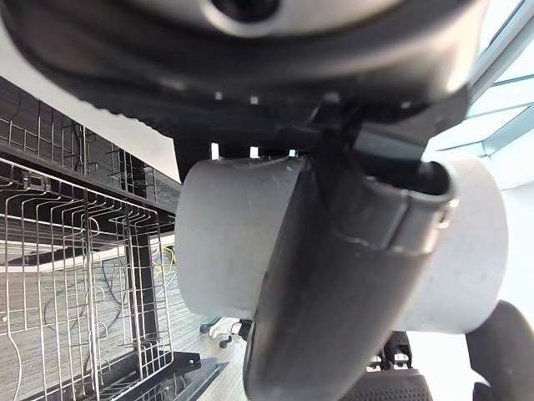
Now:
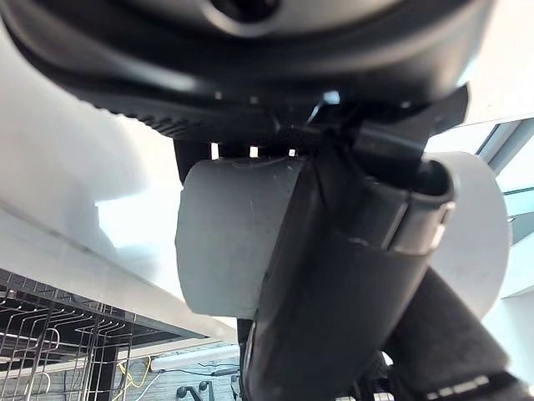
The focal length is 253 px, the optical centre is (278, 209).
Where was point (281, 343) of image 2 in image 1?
on the gripper
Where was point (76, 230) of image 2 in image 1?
hidden
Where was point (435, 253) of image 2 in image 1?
hidden
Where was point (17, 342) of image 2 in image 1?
[63, 230]
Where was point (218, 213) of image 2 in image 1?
moved
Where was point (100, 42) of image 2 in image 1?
on the gripper
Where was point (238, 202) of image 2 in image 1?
moved
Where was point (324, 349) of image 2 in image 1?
on the gripper
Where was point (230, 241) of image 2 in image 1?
moved
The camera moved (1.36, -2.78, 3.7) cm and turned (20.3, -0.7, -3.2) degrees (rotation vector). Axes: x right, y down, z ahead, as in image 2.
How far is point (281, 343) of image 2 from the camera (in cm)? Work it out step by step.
Match in image 1: it moves with the camera, so can't triangulate
Depth by eye ≈ 6.3 cm
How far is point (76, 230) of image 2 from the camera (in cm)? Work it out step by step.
Match in image 1: hidden, so can't triangulate
Depth by eye ≈ 9.7 cm
